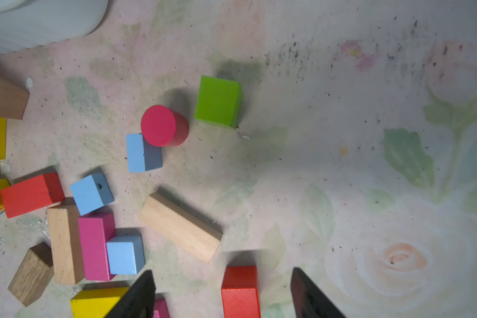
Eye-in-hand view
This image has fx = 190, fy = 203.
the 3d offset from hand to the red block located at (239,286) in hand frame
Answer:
1.6 cm right; 6.2 cm down; 3.7 cm forward
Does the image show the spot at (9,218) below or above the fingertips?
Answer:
Above
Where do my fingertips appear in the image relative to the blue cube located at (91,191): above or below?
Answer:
Below
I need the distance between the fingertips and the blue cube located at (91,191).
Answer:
Roughly 15.2 cm
